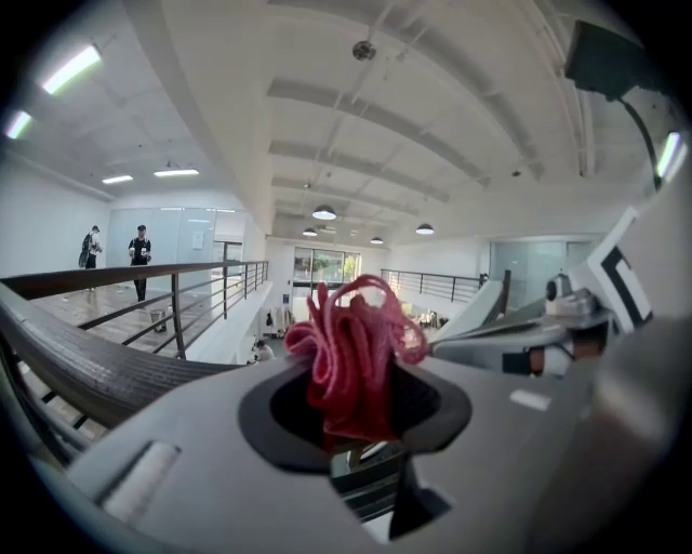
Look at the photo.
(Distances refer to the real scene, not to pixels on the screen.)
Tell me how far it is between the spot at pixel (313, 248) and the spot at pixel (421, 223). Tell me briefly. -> Best guess: 4.78 m.
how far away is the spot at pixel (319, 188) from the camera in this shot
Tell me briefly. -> 4.70 m or so.
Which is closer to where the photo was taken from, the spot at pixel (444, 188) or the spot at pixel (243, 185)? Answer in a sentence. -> The spot at pixel (243, 185) is nearer the lens.
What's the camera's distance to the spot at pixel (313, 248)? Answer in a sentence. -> The spot at pixel (313, 248) sits about 7.35 m away.
